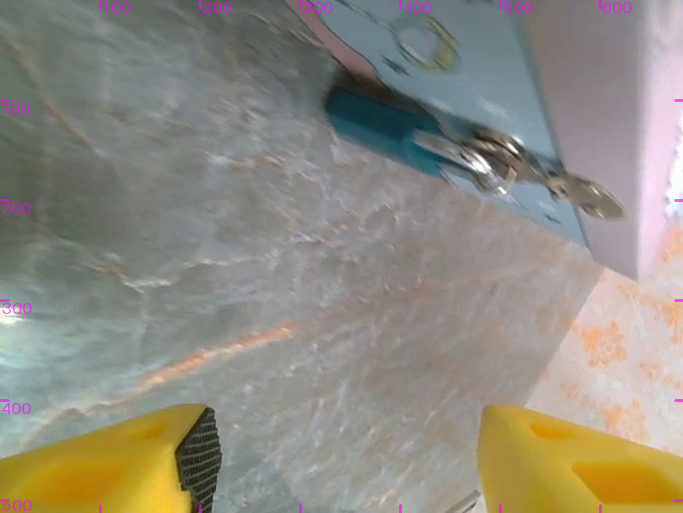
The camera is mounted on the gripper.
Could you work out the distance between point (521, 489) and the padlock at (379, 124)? 8cm.
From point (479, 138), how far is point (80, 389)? 10cm.
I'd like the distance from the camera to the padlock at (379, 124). 12cm.
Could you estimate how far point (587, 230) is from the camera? 14cm.
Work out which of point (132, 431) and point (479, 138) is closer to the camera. Point (132, 431).
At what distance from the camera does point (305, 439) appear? 22cm.
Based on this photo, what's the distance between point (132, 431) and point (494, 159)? 9cm.
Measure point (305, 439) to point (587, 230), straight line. 14cm.
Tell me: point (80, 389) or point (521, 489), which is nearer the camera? Point (521, 489).
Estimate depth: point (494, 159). 12cm.
